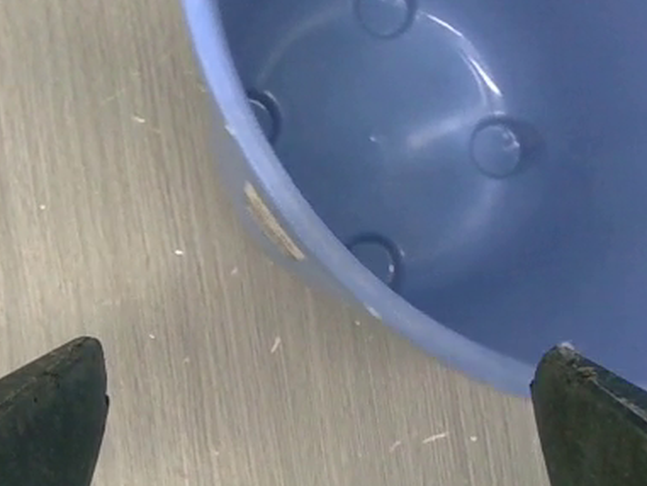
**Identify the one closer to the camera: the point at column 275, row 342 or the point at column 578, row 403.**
point at column 578, row 403

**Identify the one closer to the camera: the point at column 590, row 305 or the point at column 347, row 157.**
point at column 590, row 305

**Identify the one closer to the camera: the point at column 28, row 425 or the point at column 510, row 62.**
point at column 28, row 425

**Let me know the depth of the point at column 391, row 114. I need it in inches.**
17.7

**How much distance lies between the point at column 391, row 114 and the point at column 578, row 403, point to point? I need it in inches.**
13.6

